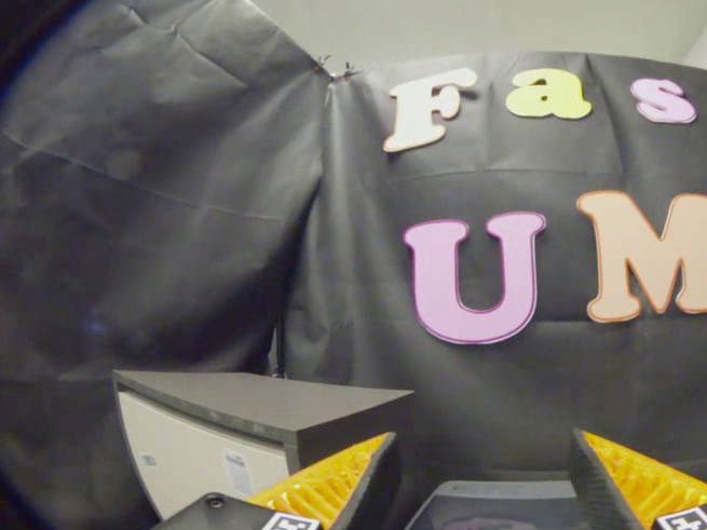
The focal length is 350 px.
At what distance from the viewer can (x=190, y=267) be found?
25.33 inches

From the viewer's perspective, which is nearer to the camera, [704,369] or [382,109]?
[704,369]

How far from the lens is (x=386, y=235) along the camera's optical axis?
0.816m

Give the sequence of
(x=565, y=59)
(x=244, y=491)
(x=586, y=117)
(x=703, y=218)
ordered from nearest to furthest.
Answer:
(x=244, y=491) → (x=703, y=218) → (x=586, y=117) → (x=565, y=59)

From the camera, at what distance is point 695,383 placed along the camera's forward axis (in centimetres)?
39.2

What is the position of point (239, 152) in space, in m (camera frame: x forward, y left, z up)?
(0.751, 0.286, 0.288)

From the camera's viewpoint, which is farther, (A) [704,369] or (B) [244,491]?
(A) [704,369]

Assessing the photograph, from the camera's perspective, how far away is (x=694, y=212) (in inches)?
18.24

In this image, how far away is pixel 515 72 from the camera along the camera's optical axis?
800 mm

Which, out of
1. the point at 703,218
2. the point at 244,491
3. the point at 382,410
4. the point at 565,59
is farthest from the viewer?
the point at 565,59

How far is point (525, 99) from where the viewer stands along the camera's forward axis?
75.0 cm

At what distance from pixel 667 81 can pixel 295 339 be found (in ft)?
4.159

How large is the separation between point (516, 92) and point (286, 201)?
0.662m

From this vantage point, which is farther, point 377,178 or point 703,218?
point 377,178

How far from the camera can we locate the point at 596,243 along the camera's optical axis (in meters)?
0.560

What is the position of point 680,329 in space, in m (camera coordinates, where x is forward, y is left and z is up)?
(0.437, -0.596, -0.131)

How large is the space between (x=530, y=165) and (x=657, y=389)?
0.610 m

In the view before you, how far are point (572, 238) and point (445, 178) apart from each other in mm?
326

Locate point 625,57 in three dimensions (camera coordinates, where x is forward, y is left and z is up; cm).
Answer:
(65.5, -70.0, 77.9)

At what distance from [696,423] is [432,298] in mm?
645

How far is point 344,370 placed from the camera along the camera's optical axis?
30.44 inches

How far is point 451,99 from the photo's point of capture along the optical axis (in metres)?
0.840

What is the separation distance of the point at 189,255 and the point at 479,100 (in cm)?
80.0
